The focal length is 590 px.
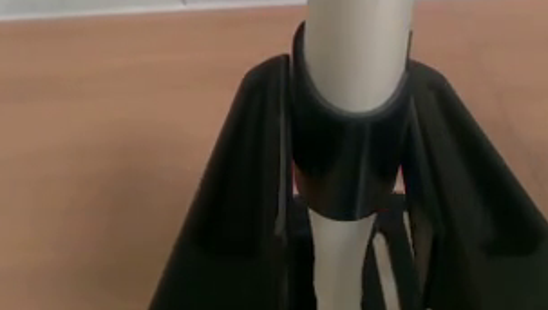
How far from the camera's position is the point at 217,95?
58.3cm

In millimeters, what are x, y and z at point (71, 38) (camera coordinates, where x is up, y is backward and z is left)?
(127, -639, 219)

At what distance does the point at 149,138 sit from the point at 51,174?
0.088 meters

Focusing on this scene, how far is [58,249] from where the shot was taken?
467 millimetres

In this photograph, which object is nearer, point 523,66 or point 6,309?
point 6,309

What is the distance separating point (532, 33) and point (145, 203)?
1.596 ft

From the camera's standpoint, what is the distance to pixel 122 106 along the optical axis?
572 mm

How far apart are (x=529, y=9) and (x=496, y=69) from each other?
13.9 cm

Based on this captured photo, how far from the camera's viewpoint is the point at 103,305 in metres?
0.437

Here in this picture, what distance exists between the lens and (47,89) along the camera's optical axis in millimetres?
586

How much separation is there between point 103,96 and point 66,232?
156 millimetres

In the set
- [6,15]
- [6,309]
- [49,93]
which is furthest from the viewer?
[6,15]

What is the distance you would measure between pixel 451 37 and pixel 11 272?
50.5cm

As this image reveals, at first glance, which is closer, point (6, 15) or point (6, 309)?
point (6, 309)

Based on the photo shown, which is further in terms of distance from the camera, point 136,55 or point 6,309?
point 136,55

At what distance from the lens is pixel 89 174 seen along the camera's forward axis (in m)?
0.516

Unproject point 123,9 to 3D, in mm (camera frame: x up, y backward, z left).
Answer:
(177, -711, 182)

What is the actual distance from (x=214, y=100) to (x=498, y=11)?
38.1 cm

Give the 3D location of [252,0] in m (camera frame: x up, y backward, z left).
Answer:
(0.189, -0.707, 0.026)

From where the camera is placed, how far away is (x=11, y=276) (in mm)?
450

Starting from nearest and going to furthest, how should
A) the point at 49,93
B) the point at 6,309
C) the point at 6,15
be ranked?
the point at 6,309 → the point at 49,93 → the point at 6,15

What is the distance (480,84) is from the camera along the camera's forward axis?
611mm

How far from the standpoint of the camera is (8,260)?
0.459 m
